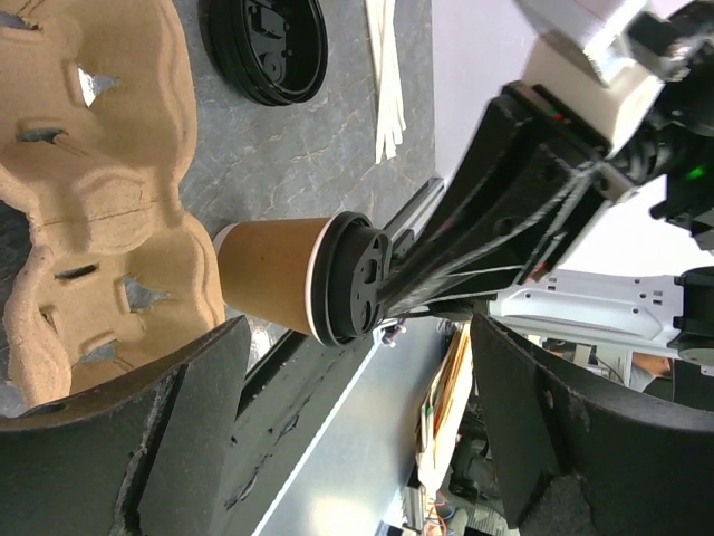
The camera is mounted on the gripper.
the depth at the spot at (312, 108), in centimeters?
39.7
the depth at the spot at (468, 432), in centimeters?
380.1
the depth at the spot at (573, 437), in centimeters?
7.6
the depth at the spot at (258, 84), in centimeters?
27.9
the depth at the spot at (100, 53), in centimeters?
20.1
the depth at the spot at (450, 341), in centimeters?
99.9
